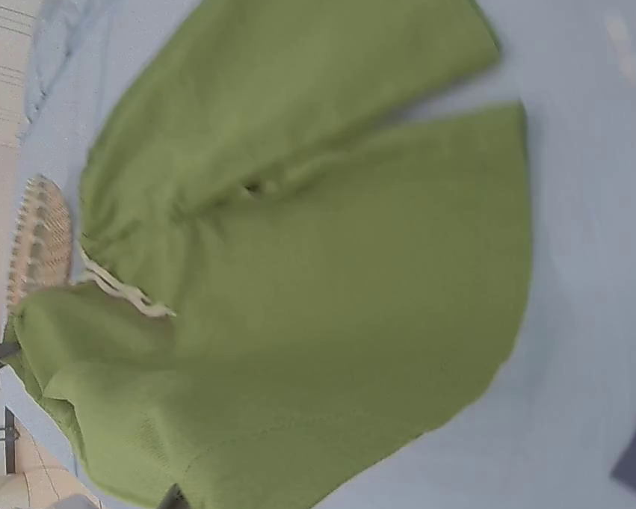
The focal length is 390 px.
Measured from the camera, the spot at (11,400) sits behind the spot at (477,9) by 569 millimeters.
Measured from the camera, the spot at (102,243) sits behind the spot at (465,124) by 212 millimeters.
Measured from the camera, the spot at (93,110) sits behind the spot at (157,224) by 234 millimeters.
